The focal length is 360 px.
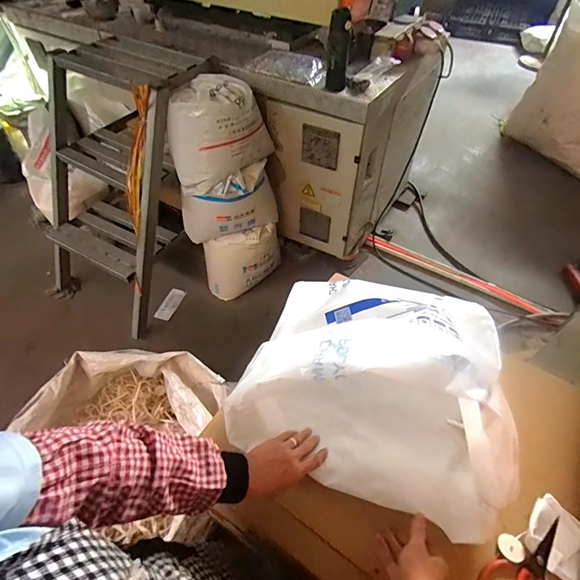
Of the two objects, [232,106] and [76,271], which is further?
[76,271]

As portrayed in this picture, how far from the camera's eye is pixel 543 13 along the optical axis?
203.9 centimetres

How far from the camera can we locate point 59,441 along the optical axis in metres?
0.320

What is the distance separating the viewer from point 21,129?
1.399m

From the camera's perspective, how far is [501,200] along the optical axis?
80.33 inches

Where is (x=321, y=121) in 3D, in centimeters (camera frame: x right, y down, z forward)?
(10.3, -56.0, 120.6)

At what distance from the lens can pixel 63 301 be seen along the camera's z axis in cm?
166.0

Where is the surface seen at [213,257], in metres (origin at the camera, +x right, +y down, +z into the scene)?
(-0.349, -0.147, 1.663)

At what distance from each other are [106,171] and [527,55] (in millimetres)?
2483

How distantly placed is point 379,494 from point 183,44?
132.8cm

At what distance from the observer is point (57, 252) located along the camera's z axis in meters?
1.494

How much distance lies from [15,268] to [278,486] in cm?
149.7

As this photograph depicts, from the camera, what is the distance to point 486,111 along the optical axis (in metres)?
2.336

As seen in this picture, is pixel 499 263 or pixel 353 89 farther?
pixel 499 263

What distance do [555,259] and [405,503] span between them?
194.8cm

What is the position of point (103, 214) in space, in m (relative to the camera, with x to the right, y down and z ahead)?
(-0.816, -0.330, 1.595)

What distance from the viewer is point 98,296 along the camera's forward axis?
1.728m

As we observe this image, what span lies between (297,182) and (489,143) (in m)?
1.676

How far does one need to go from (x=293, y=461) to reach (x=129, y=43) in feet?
3.878

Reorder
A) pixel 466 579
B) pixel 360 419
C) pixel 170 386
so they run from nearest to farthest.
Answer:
pixel 466 579 < pixel 360 419 < pixel 170 386

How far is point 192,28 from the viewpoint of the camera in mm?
1107

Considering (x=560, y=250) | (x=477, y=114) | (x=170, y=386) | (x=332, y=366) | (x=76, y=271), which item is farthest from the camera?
(x=477, y=114)

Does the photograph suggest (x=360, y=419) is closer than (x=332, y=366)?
No
